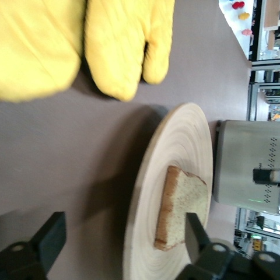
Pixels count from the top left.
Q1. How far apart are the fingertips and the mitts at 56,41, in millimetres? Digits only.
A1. 135

